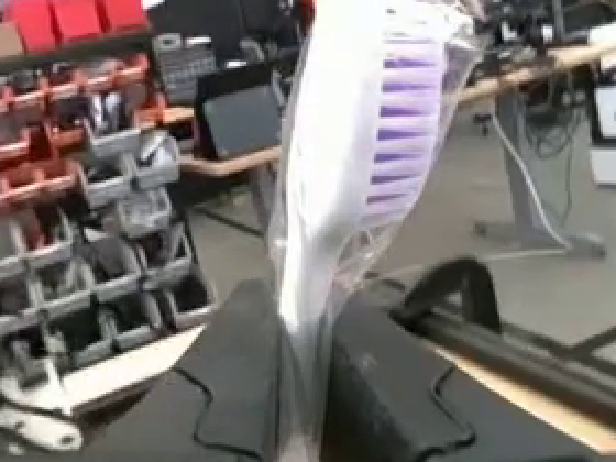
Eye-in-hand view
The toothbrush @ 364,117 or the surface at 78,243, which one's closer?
the toothbrush @ 364,117
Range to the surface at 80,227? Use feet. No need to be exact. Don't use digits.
seven feet
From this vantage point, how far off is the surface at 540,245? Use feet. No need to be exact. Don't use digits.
ten feet
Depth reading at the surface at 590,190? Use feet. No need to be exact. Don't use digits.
twelve feet
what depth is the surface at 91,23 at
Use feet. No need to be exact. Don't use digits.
seven feet
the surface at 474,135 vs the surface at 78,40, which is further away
the surface at 474,135
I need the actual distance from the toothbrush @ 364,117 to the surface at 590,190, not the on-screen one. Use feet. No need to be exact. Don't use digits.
thirteen feet
